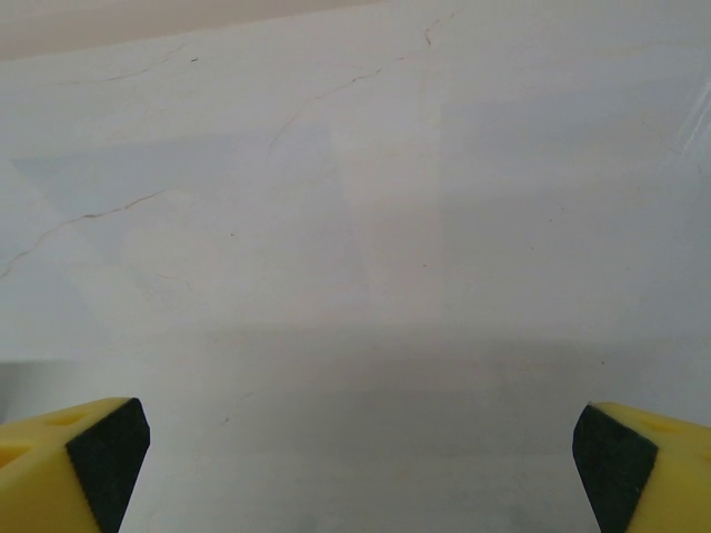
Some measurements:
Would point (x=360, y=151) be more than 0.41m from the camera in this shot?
no
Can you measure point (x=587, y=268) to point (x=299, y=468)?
0.137m
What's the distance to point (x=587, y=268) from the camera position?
0.179m
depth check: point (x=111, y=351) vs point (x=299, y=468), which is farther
point (x=111, y=351)
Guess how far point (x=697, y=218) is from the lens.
0.184m
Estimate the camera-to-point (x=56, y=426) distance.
0.077m
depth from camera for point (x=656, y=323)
0.160m
